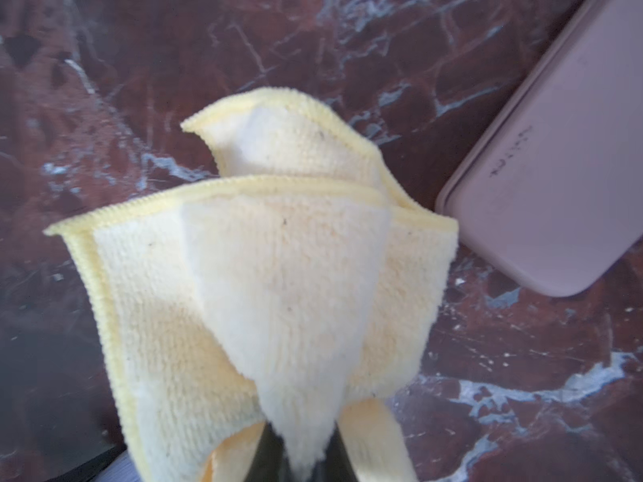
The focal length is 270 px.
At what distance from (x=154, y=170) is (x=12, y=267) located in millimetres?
138

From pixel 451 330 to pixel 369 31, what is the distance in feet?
0.54

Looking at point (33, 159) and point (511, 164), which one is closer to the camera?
point (511, 164)

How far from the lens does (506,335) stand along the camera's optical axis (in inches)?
6.44

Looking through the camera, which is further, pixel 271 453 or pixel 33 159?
pixel 33 159

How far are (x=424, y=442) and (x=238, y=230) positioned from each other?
0.18m

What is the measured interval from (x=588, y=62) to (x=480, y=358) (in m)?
0.14

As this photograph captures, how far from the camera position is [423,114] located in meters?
0.16

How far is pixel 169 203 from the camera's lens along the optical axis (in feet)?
0.25

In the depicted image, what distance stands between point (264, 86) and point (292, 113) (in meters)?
0.09

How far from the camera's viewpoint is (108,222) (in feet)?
0.27

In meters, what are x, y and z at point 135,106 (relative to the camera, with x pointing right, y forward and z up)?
(-0.122, 0.168, 0.082)

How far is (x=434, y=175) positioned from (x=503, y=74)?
58mm

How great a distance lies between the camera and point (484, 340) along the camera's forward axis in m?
0.17

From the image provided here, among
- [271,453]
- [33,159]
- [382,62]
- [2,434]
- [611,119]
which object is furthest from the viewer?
[2,434]

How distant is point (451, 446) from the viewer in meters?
0.17

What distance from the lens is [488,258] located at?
13.9cm

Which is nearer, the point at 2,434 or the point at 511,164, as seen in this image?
the point at 511,164

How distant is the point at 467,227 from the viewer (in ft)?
0.43

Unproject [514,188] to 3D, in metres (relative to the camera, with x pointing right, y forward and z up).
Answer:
(0.084, 0.127, 0.021)

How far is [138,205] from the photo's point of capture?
0.08 meters

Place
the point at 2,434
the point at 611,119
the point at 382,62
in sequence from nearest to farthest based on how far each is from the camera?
the point at 611,119 → the point at 382,62 → the point at 2,434

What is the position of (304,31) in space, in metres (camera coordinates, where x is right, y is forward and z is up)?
(-0.011, 0.157, 0.113)
